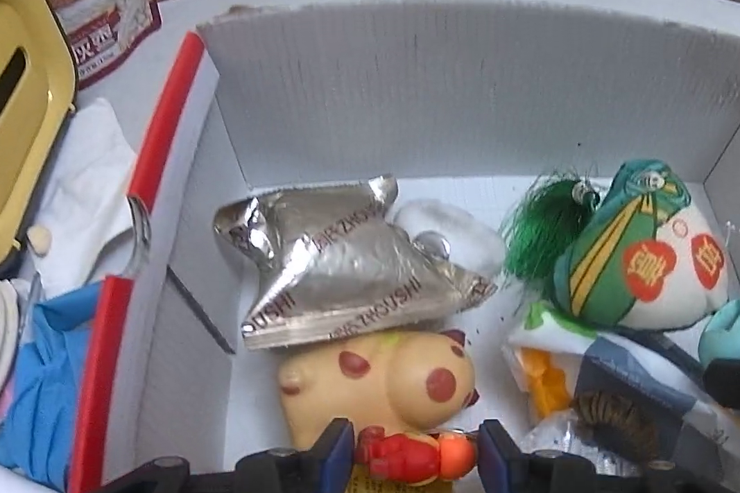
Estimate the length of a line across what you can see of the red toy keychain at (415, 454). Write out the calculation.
Real span ≈ 1.4 cm
Opposite edges: (413, 485), (417, 434)
Span in the image = √((417 - 413)² + (485 - 434)²) = 51 px
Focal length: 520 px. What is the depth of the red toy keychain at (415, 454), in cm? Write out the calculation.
Depth = focal length × real span / span in the image = 520 × 1.4 / 51 = 14.3 cm
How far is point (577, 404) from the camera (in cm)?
17.9
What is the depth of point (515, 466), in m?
0.10
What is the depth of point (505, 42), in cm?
19.5
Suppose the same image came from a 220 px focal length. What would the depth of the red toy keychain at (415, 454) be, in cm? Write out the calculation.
Depth = focal length × real span / span in the image = 220 × 1.4 / 51 = 6.0 cm
